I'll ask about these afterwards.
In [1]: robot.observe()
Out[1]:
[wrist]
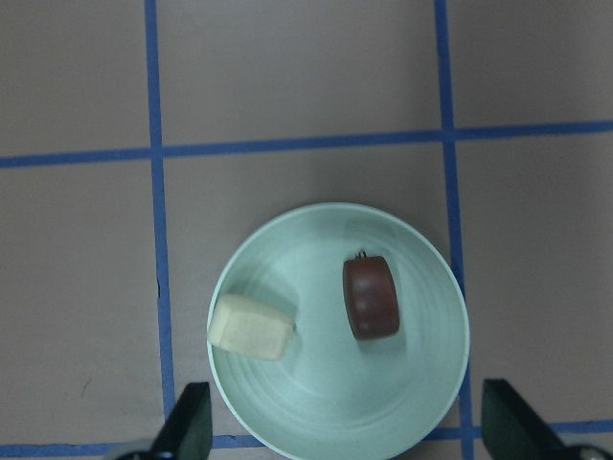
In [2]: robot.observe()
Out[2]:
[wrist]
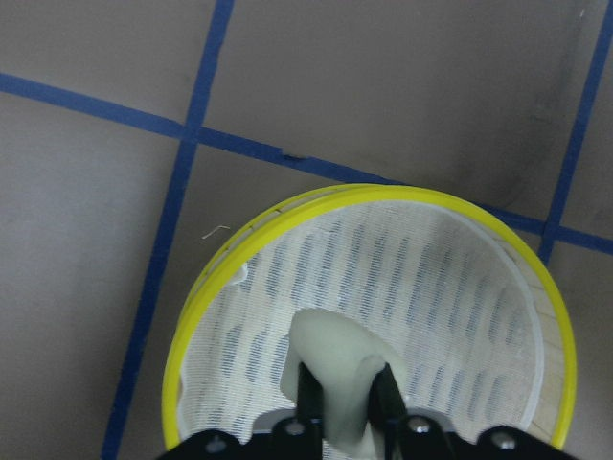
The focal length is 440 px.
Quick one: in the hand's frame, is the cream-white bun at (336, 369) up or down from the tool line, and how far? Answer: 1.5 cm up
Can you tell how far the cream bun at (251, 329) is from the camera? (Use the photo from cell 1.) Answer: 32.1 cm
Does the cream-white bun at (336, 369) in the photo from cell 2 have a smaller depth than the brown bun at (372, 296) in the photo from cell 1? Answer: yep
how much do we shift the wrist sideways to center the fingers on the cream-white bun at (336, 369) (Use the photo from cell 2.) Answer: 0.3 cm to the left
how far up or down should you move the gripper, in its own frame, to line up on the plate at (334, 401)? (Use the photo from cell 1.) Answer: 10.3 cm down
